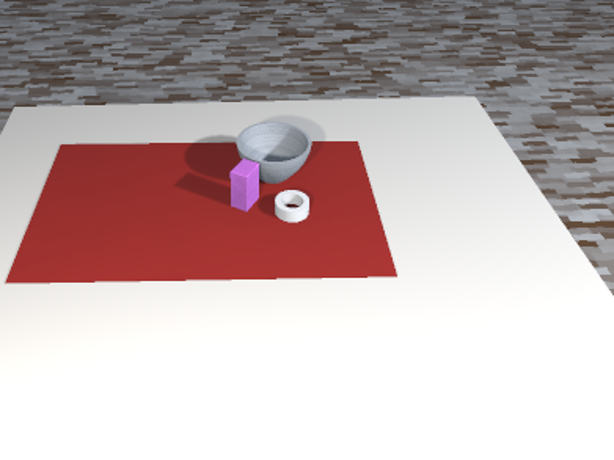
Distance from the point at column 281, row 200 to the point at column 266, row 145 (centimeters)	12.0cm
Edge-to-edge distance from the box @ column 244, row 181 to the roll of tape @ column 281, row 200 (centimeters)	3.1cm
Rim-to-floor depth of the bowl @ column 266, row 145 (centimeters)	5.7cm
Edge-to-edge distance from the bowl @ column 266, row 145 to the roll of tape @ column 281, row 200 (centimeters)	2.3cm
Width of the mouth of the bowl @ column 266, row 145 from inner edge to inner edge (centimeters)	10.2cm
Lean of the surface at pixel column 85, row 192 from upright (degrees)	90 degrees
